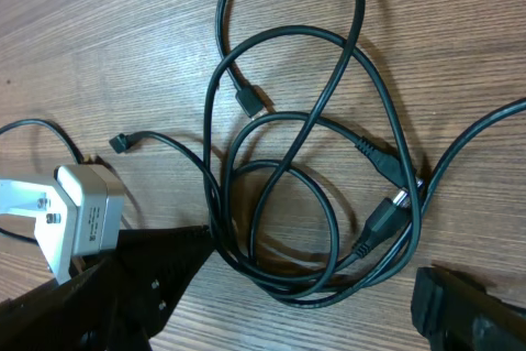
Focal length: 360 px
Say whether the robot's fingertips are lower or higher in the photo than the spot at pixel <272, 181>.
Lower
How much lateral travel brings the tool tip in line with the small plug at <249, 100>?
Left by 1.6 cm
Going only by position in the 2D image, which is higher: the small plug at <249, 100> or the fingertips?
The small plug at <249, 100>
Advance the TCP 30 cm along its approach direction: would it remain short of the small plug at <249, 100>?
No
